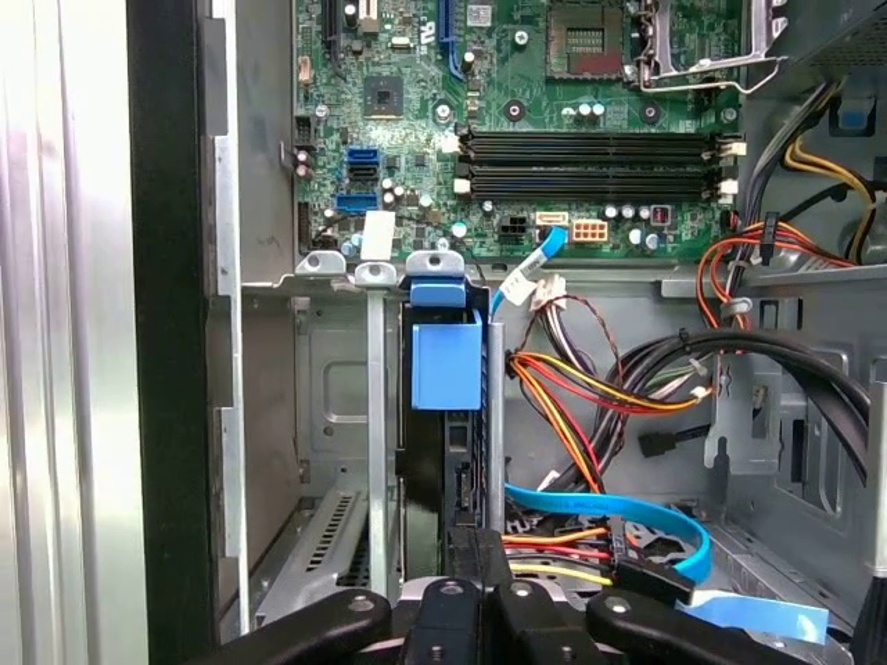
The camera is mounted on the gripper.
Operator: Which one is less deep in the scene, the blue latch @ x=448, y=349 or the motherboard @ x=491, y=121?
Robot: the blue latch
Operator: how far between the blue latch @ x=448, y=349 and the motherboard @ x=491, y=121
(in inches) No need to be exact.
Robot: 7 in
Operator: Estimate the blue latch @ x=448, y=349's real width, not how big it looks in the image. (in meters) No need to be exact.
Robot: 0.02 m
